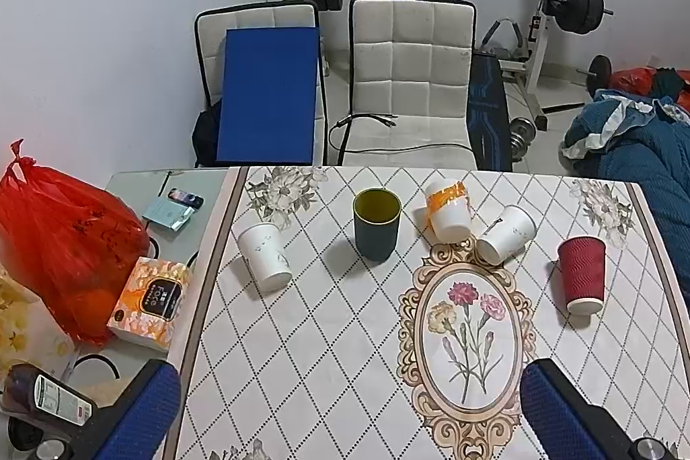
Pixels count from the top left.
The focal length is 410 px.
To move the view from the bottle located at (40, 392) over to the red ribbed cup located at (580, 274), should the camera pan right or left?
Right.
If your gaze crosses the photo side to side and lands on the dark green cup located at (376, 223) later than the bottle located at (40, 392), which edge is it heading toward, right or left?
Right.
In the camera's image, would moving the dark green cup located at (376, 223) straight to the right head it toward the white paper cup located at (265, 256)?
No.
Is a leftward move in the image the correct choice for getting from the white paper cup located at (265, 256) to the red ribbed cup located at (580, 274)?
No.
